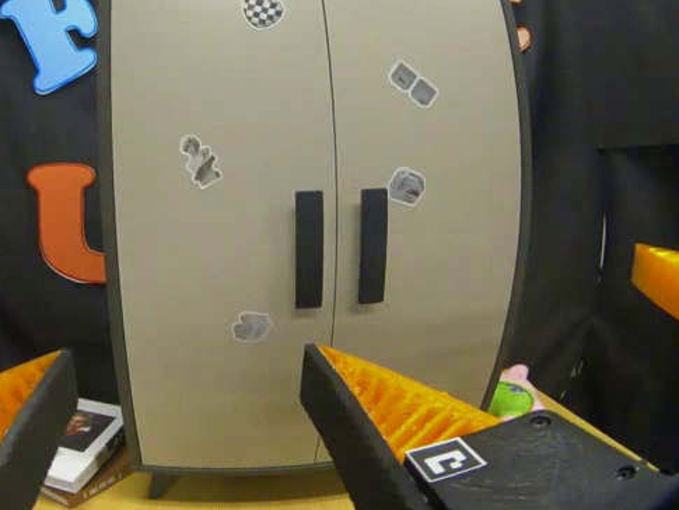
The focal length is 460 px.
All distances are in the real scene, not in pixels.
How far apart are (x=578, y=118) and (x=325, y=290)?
2.951ft

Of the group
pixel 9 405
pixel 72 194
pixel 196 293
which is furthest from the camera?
pixel 72 194

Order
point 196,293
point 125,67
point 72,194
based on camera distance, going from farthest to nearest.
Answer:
point 72,194, point 196,293, point 125,67

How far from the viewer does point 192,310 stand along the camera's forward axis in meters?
0.497

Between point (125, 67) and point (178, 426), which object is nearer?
point (125, 67)

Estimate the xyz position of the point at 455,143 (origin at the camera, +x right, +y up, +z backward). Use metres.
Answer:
(0.149, 0.145, -0.528)

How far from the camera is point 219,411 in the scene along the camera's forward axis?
21.78 inches

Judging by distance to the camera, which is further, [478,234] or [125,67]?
[478,234]

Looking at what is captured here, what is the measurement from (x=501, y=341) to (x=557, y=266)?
56.0 cm

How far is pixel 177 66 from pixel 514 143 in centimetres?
42.1

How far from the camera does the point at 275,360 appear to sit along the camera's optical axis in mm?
544

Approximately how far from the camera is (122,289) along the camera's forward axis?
0.467 meters

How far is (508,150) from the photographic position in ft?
1.732

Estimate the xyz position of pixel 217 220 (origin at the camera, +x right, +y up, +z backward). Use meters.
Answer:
(-0.132, 0.041, -0.473)

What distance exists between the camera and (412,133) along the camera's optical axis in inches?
20.16

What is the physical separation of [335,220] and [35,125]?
76.1cm

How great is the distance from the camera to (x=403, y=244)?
546 millimetres

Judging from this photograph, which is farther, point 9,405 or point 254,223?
point 254,223

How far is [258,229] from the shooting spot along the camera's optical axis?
48.8cm

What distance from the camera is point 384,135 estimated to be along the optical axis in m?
0.503

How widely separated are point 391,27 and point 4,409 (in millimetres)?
544

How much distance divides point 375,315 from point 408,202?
0.528ft

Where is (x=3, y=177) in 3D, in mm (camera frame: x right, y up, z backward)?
(-741, 171, -779)
